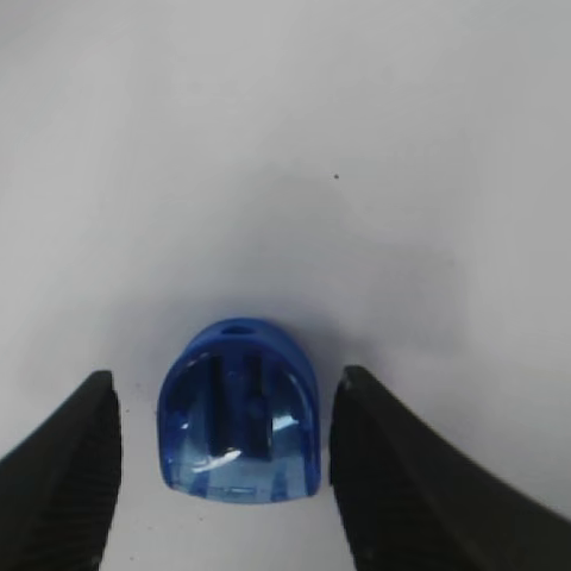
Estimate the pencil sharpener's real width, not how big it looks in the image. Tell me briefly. My estimate is 3.7 centimetres.
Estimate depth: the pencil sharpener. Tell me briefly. Roughly 13.1 centimetres.
